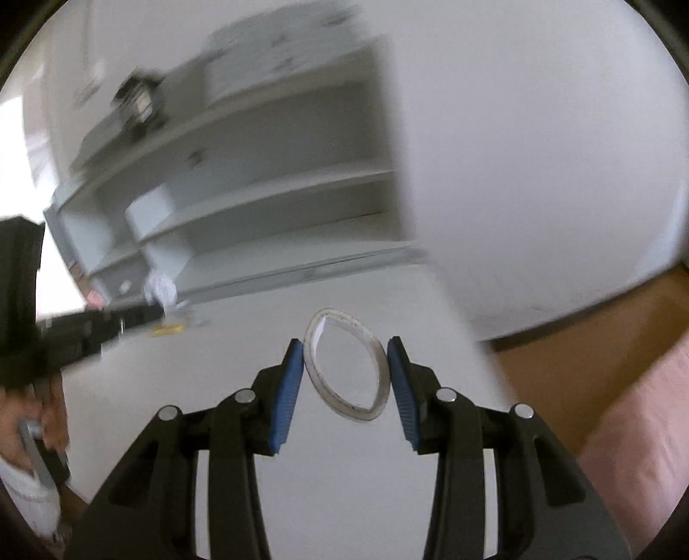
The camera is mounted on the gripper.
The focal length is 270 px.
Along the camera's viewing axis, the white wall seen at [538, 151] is 18.8 inches out.
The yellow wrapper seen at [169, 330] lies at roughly 13.1 inches from the camera.
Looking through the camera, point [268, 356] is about 10.4 inches away.
